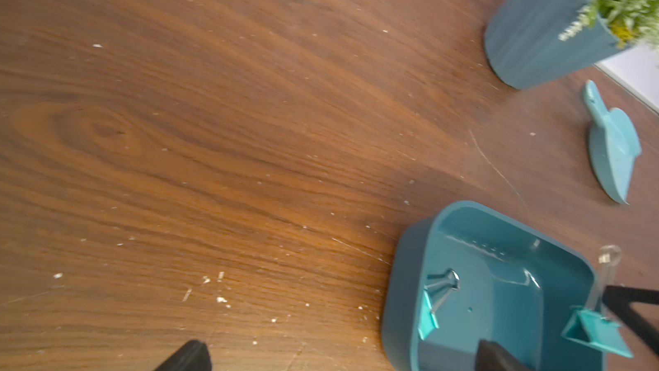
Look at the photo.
Horizontally, the teal binder clip at pixel (592, 328) is offset from the gripper to the right.
The forward offset of the teal binder clip at pixel (592, 328) from the gripper's fingertips along the gripper's axis is 8.9 centimeters.
